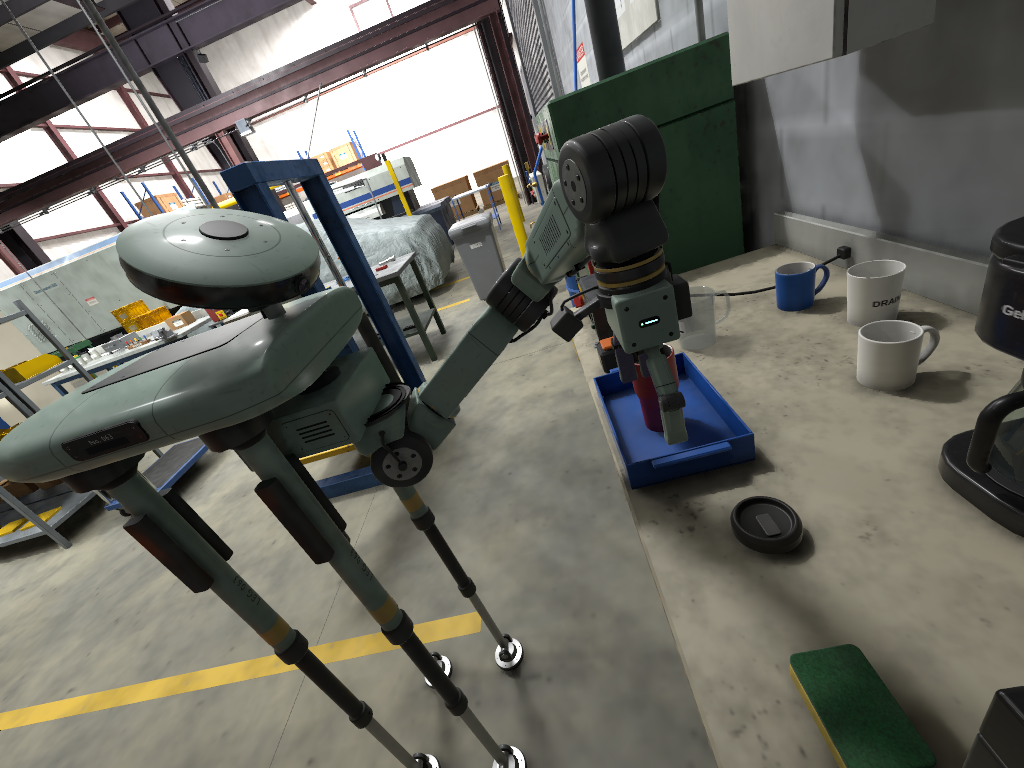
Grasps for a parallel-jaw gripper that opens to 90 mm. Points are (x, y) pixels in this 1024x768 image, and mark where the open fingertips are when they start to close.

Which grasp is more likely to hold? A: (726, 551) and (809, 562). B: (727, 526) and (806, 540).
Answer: B

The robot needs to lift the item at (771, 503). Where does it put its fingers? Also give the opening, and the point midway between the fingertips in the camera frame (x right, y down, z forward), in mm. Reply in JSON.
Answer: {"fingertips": [[727, 527], [806, 535]], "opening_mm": 90, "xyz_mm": [338, 197, 564]}

